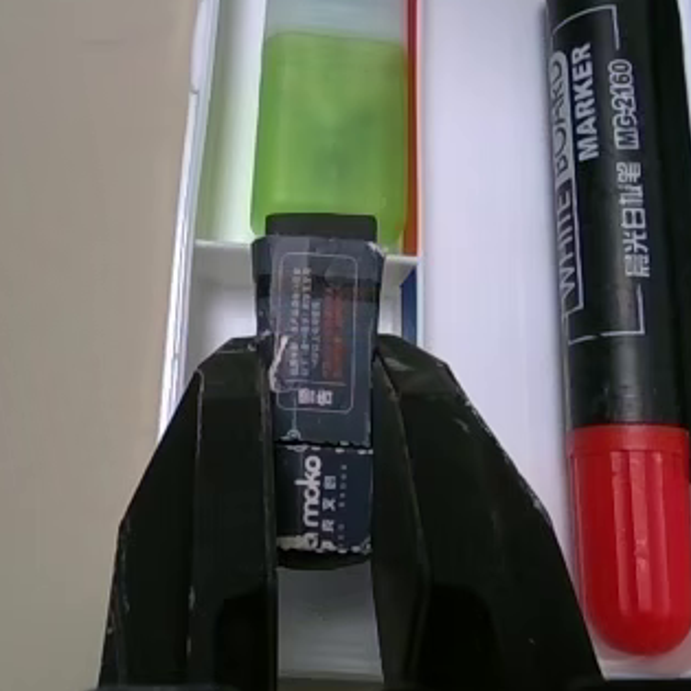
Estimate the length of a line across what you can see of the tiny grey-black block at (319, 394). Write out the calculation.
Real size: about 4.2 cm
Opposite edges: (319, 216), (319, 560)
Apparent size = 560 - 216 = 344 px
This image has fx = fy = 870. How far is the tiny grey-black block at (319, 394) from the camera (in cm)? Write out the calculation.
Depth = focal length * real size / apparent size = 870 * 4.2 / 344 = 10.6 cm
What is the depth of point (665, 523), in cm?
12.5
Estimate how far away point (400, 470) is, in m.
0.09
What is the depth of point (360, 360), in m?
0.10
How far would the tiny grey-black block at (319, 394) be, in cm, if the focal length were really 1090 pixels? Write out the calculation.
Depth = focal length * real size / apparent size = 1090 * 4.2 / 344 = 13.3 cm
